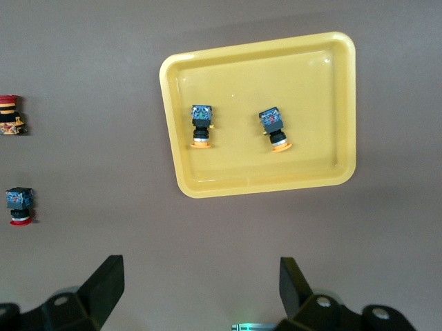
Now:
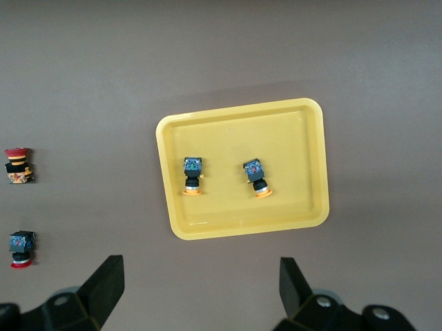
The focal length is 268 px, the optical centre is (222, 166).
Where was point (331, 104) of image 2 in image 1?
[366, 41]
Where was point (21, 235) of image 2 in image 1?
[18, 191]
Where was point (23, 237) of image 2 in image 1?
[20, 193]
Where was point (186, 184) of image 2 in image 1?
[194, 136]
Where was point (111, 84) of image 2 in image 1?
[106, 18]
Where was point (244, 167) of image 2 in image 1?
[261, 117]
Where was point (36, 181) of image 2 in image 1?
[29, 133]
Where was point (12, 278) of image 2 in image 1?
[14, 236]
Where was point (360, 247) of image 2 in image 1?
[387, 209]
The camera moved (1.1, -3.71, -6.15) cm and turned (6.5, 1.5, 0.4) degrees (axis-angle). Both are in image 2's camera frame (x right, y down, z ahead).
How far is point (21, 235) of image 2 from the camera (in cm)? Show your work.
Same point in image 1: (18, 191)
Lens distortion: small
Without the rotation = (18, 191) rotated by (-6.5, -1.5, -0.4) degrees = (3, 225)
Shift in x = 3 - 21 = -18 px
Pixels from centre = 3 - 222 = -219 px
Depth = (focal length * move right - pixels from centre * move ahead) / shift = (268 * 1.1 - (-219) * (-6.15)) / (-18) = (294.8 - 1346.85) / (-18) = -1052.05 / (-18) = 58.4 cm
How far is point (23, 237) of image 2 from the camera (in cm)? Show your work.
Same point in image 1: (20, 193)
Lens distortion: small
Without the rotation = (20, 193) rotated by (-6.5, -1.5, -0.4) degrees = (5, 227)
Shift in x = 5 - 23 = -18 px
Pixels from centre = 5 - 222 = -217 px
Depth = (focal length * move right - pixels from centre * move ahead) / shift = (268 * 1.1 - (-217) * (-6.15)) / (-18) = (294.8 - 1334.55) / (-18) = -1039.75 / (-18) = 57.8 cm
